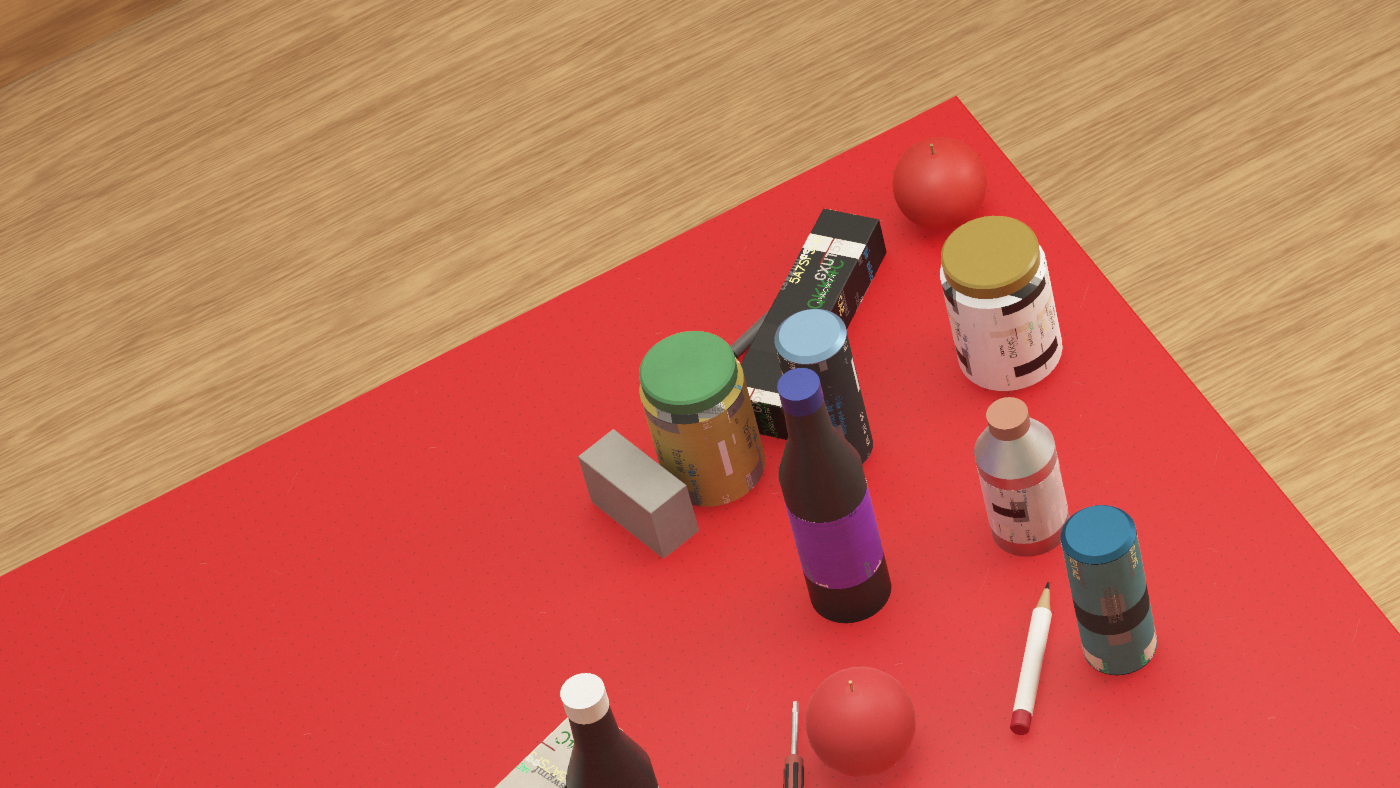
The distance of the block at (638,493) from the can at (1109,589) is about 0.39 meters.
The block at (638,493) sits 3.93 meters from the camera.
The can at (1109,589) sits 3.73 meters from the camera.
Relative to the camera, the bottle at (829,507) sits at a depth of 3.78 meters.
Checking the spot at (28,385) against the spot at (1133,558), the one with less depth is the spot at (1133,558).
The 3D distance between the bottle at (829,507) and the spot at (28,385) comes to 1.44 meters.
